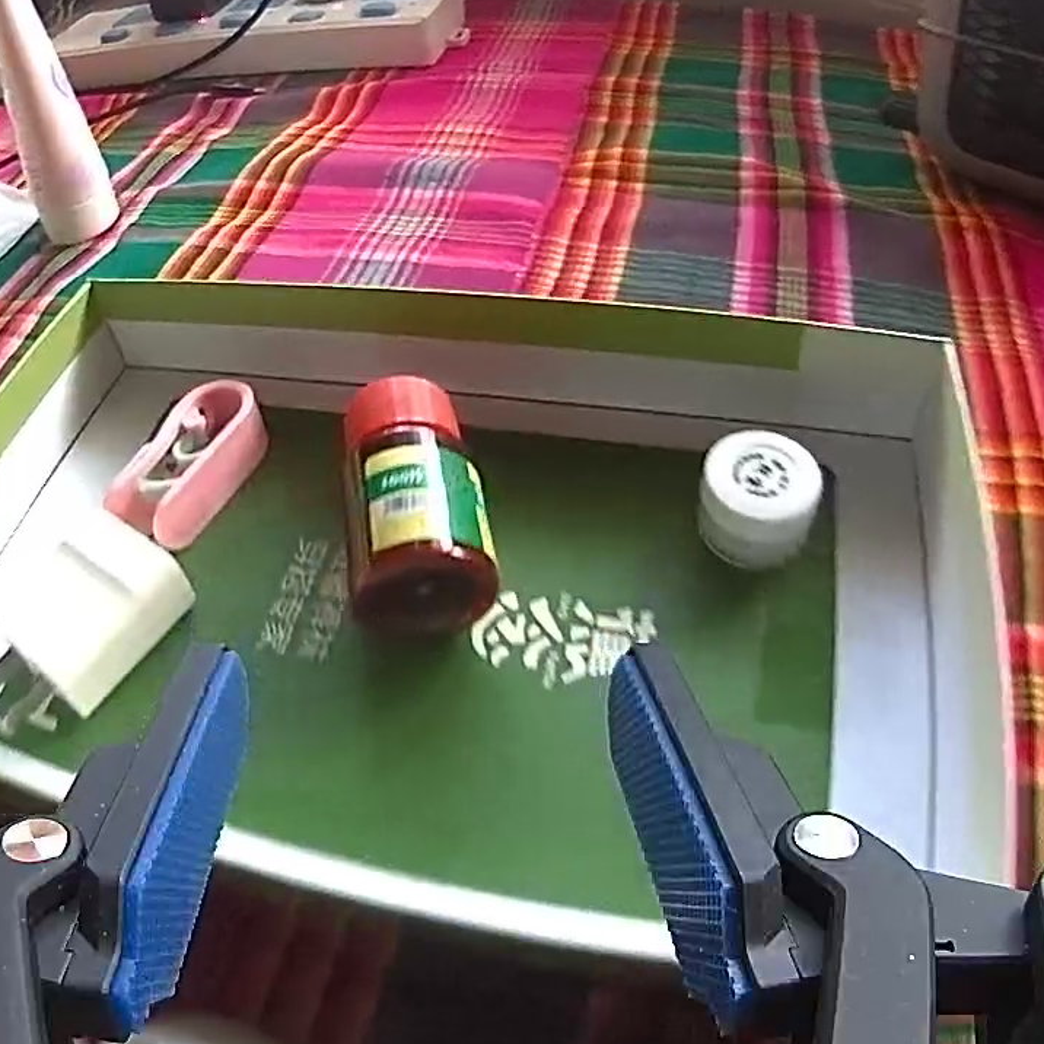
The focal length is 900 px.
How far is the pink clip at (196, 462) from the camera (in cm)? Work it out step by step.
Actual span ≈ 2.7 cm
Opposite edges: (156, 430), (236, 494)
Span in the image = √((236 - 156)² + (494 - 430)²) = 102 px
Depth = focal length · actual span / span in the image = 900 · 2.7 / 102 = 23.8 cm
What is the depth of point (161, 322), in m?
0.26
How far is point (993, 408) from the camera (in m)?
0.22
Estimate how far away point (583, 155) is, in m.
0.33
